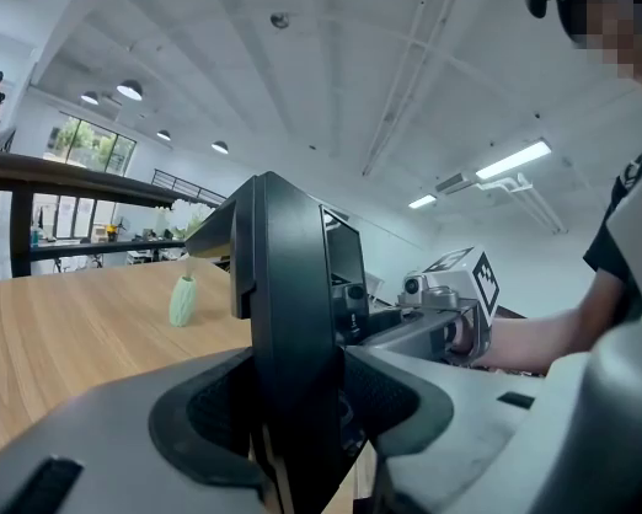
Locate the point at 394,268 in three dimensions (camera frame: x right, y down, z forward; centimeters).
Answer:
(218.7, 34.4, 542.0)

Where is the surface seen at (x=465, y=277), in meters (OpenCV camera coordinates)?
(0.131, 0.018, 0.148)

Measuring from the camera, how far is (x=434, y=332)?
0.13 metres

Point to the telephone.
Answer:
(293, 312)

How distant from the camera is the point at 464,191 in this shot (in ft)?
10.59

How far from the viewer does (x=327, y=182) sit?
542.9cm

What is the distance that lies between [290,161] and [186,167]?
12.269 feet

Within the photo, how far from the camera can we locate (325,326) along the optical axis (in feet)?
0.30

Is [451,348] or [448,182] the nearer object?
[451,348]

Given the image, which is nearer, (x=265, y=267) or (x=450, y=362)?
(x=265, y=267)

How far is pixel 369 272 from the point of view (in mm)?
5538

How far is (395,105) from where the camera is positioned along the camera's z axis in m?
2.30

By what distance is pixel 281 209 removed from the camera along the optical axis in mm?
89

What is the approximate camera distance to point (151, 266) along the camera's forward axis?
502 mm

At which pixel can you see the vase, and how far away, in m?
(182,300), 0.341 m

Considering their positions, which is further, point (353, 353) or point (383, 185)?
point (383, 185)

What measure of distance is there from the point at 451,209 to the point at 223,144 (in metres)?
6.85

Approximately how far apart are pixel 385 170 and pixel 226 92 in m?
4.39

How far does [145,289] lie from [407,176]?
519.2cm
